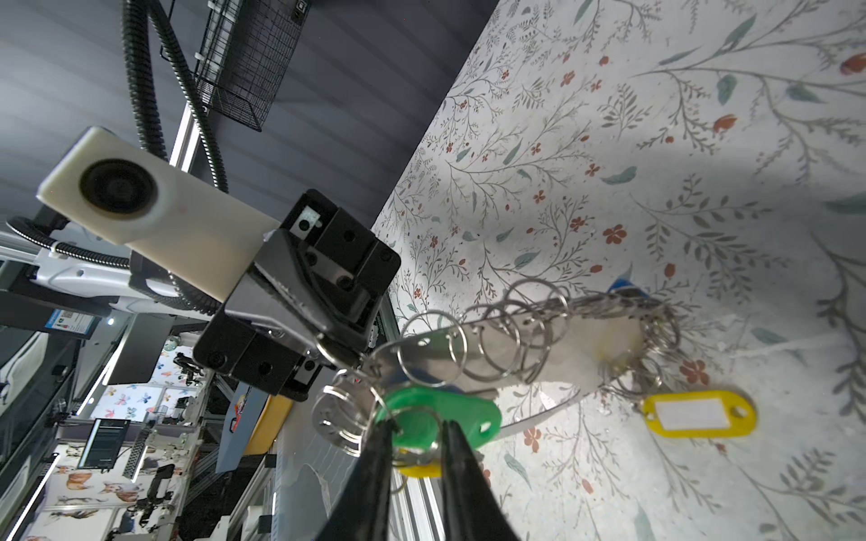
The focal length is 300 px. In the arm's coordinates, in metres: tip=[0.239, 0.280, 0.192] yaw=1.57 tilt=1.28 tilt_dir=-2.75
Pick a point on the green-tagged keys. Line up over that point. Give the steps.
Green-tagged keys: at (463, 411)
Spot straight below the gripper: (646, 464)
Offset right in the picture: about -0.006 m
Offset up in the picture: about 0.012 m
Picture right, in the arm's axes = (cos(yaw), sin(yaw)) = (cos(1.57), sin(1.57)) = (0.001, 1.000)
Picture up, in the arm's axes = (-sin(yaw), cos(yaw)) = (-1.000, 0.001)
Move = offset right * picture right + offset up * picture up = -0.006 * (0.001, 1.000) + 0.012 * (-1.000, 0.001) = (-0.012, -0.006) m
New position = tip + move = (0.239, 0.280) + (-0.012, -0.006) = (0.227, 0.274) m
Distance to move = sqrt((-0.012)^2 + (-0.006)^2) = 0.013 m
Lined up before moving (within 0.02 m)? 0.013 < 0.02, so yes
